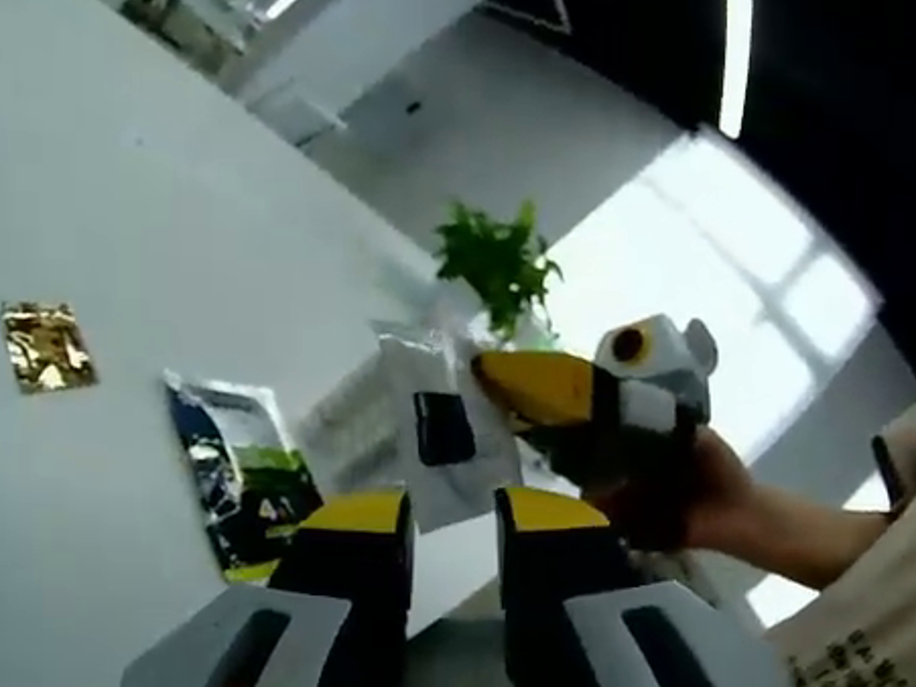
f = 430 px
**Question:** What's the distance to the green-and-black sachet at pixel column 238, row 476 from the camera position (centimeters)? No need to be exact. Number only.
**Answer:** 26

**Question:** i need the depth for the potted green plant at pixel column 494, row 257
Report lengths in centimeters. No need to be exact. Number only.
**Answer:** 108

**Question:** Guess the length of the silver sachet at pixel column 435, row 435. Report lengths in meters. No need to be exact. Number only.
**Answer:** 0.06

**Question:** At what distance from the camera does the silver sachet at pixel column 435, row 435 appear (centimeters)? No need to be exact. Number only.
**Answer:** 12

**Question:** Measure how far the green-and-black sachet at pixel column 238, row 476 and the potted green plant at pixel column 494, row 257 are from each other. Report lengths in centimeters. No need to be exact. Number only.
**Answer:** 89

